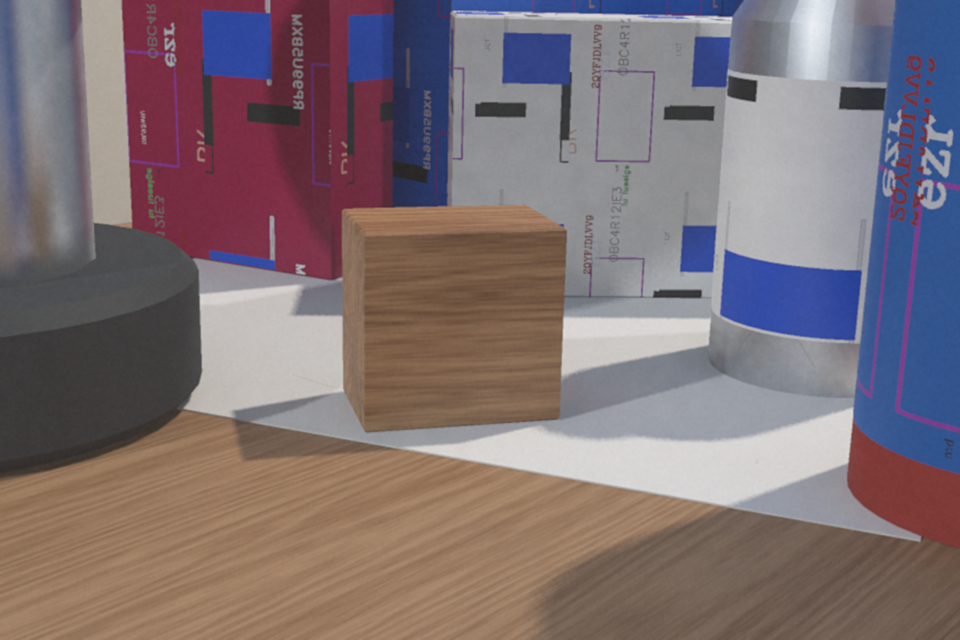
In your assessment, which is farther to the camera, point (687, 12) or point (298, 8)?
point (687, 12)

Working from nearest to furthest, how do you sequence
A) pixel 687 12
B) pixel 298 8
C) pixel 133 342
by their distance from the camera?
pixel 133 342, pixel 298 8, pixel 687 12

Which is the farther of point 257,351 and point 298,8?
point 298,8

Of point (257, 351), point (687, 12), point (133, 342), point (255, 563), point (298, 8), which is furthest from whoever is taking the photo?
point (687, 12)

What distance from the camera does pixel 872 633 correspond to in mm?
220

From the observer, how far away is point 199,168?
0.47 m

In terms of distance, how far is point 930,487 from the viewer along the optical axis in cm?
25.5

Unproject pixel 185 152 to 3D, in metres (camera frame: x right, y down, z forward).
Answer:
(-0.108, -0.061, 0.476)

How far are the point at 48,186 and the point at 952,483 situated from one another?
0.20 meters

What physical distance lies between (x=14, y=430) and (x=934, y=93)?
0.20 m

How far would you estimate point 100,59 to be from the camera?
3.58 m

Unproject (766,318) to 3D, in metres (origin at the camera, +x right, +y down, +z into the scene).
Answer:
(0.076, 0.000, 0.344)

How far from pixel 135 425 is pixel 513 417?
0.292ft

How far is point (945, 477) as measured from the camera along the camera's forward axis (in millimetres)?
252

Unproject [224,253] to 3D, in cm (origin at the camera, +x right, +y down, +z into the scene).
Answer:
(-9.4, -2.4, 47.7)

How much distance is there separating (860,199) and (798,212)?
0.051 ft

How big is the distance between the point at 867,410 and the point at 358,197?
0.777 ft

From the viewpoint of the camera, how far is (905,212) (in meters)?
0.25

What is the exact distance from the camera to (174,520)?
25.8cm

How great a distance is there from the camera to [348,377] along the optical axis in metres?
0.33

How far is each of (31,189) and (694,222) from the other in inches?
8.81

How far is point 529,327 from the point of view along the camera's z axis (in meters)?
0.31

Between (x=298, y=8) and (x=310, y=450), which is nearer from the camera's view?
(x=310, y=450)
